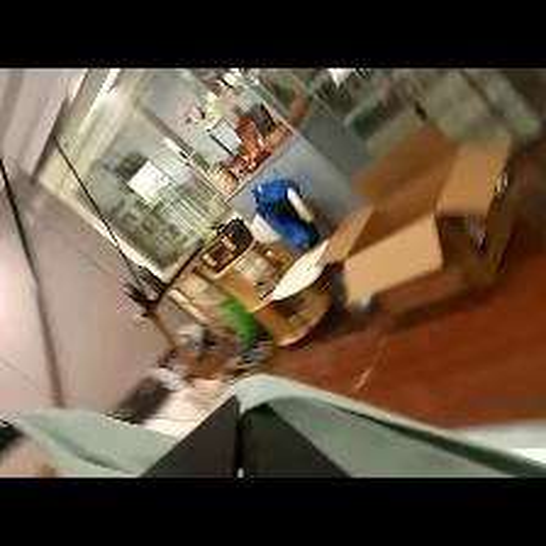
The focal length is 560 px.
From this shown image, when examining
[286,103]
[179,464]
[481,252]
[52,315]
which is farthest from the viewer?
[52,315]

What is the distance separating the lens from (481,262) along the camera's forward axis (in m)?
2.281

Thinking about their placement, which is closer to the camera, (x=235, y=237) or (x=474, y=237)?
(x=474, y=237)

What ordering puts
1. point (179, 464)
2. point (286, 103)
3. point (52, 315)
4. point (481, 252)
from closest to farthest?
1. point (179, 464)
2. point (481, 252)
3. point (286, 103)
4. point (52, 315)

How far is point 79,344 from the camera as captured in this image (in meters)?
3.962

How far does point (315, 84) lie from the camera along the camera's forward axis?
2954mm

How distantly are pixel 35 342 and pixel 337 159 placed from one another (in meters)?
2.318

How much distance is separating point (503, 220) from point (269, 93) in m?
1.398

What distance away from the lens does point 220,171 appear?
3563mm

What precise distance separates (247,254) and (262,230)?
6.84 inches

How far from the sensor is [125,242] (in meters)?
4.399

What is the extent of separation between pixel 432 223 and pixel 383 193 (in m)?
0.544

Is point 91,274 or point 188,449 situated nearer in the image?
point 188,449

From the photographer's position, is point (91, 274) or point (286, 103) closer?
point (286, 103)

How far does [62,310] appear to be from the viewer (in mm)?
3963

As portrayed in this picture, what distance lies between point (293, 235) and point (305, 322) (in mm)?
536

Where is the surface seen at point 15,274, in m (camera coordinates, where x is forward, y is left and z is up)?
(3.855, 1.524, 0.203)

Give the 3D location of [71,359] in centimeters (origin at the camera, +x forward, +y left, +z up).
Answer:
(391.0, 115.5, -39.1)

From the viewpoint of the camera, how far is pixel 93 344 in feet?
13.184

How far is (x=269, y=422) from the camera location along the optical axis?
167mm

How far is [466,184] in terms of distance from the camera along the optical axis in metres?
2.364

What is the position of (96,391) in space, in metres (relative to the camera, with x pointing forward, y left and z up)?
(3.929, 0.990, -0.616)

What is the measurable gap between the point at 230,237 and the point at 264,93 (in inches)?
31.97
